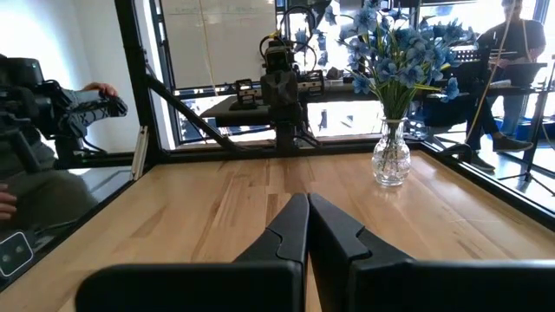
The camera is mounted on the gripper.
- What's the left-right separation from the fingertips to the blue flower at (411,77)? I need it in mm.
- Best guess: 184 mm to the right.
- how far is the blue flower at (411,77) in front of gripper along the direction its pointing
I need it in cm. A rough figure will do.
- 35 cm from the fingertips.
